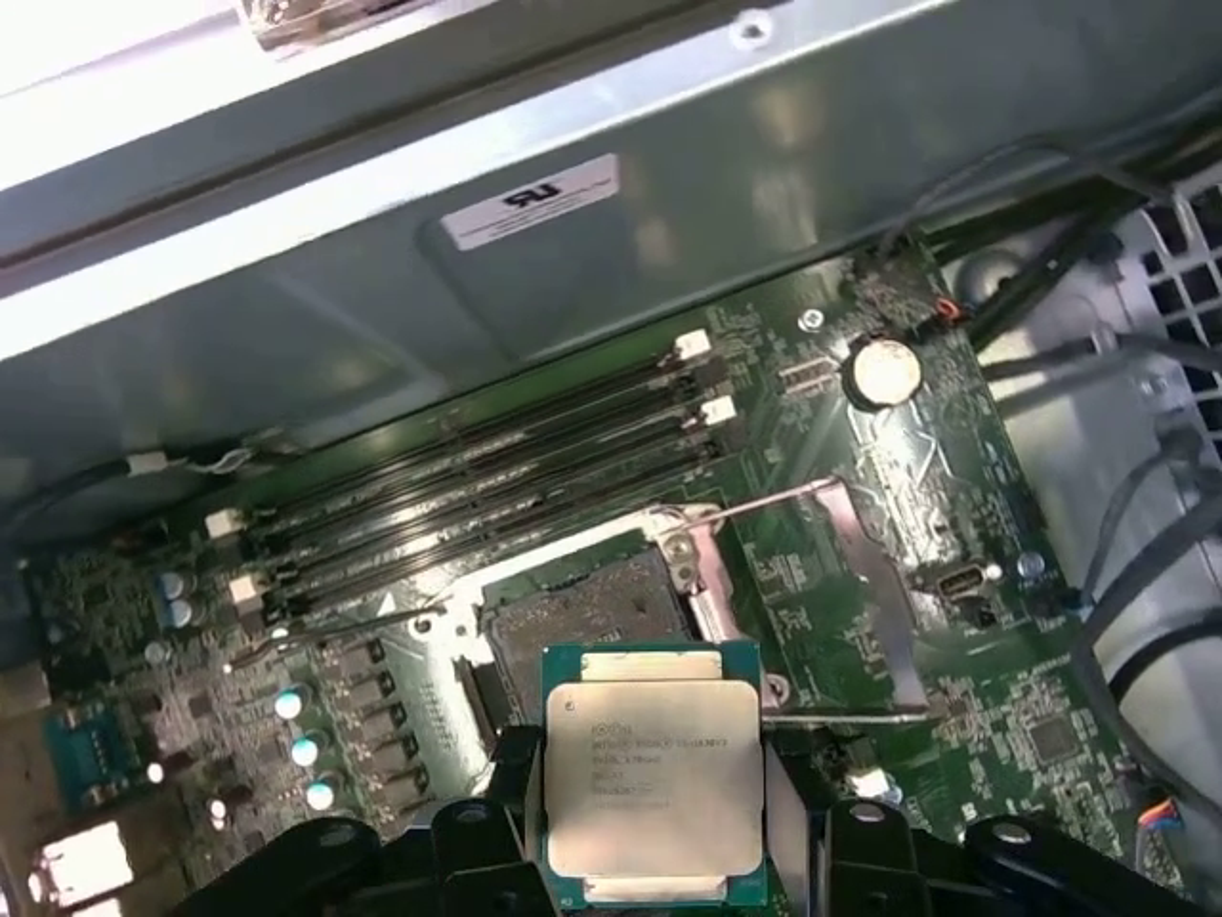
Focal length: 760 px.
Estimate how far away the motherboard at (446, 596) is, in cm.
23.4
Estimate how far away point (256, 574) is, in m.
0.219
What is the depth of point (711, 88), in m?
0.089
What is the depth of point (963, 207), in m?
0.240
